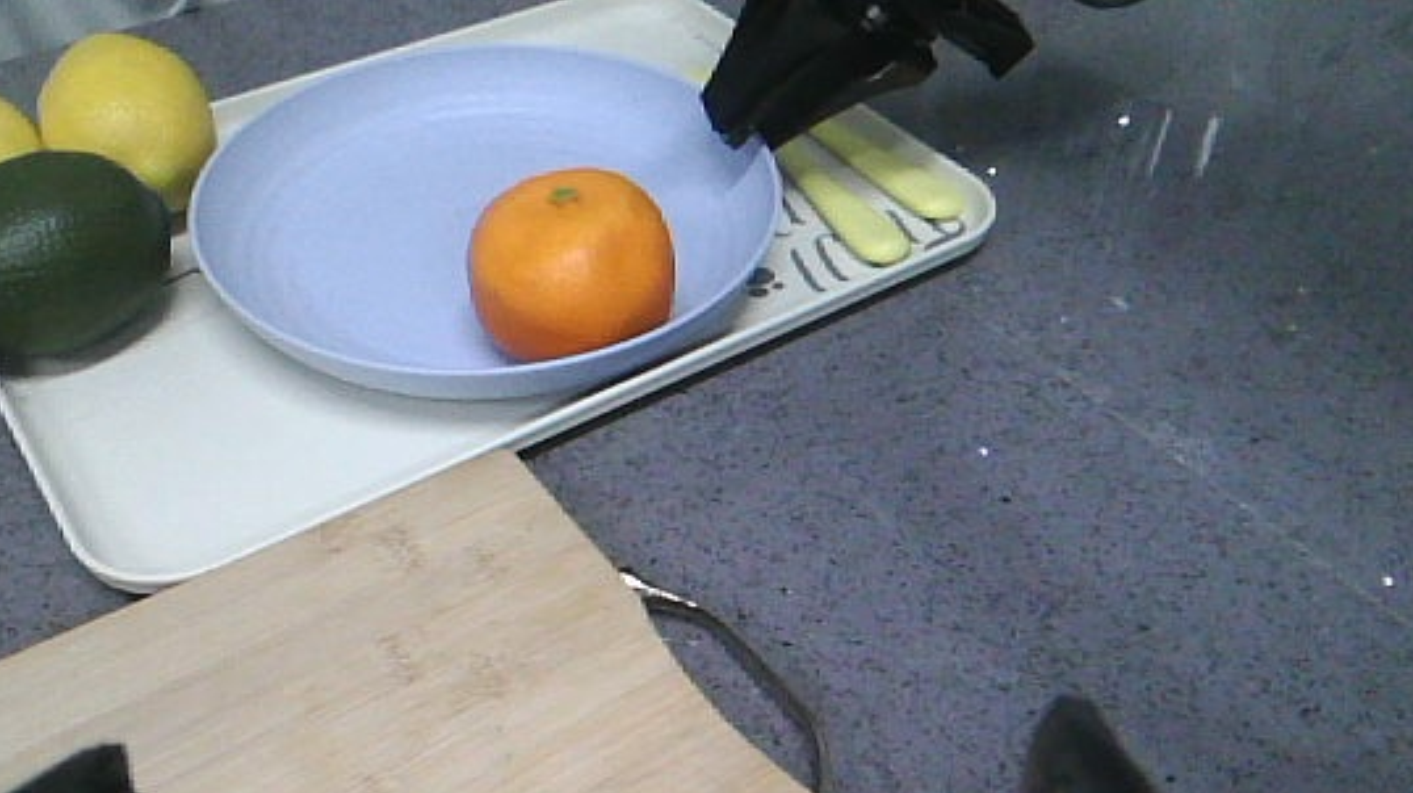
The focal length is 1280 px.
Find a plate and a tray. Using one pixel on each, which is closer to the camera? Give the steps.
Plate: pixel (337, 208), depth ≈ 54.4 cm
Tray: pixel (179, 450), depth ≈ 44.4 cm
Compare the depths: 44.4 < 54.4
Answer: tray
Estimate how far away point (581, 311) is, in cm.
42.8
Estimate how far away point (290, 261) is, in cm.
51.9
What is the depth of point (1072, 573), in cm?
40.7
